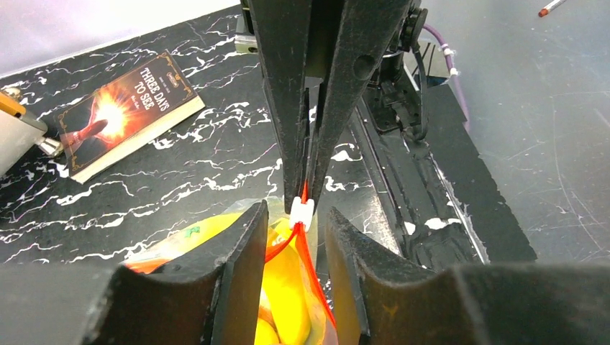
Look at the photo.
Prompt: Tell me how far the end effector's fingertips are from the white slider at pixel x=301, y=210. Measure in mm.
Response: 10

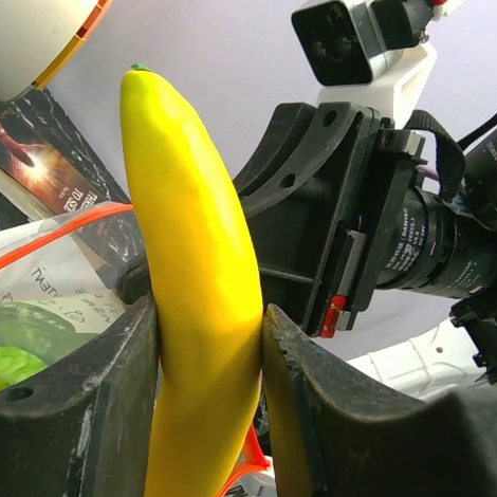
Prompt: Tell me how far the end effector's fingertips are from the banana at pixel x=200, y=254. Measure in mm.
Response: 34

